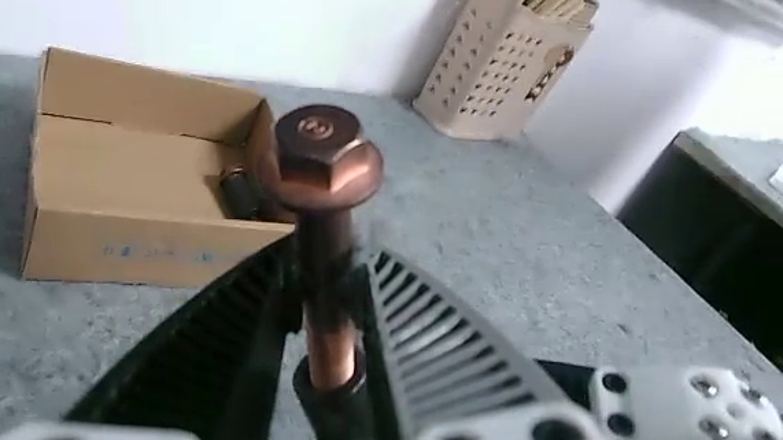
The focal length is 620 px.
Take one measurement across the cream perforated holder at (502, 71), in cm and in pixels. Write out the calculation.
Physical size ≈ 12.4 cm
Edges: (451, 33), (552, 84)
Size in pixels = √((552 - 451)² + (84 - 33)²) = 113 px
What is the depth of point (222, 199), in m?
0.417
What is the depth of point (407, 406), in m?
0.083
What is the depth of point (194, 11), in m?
0.506
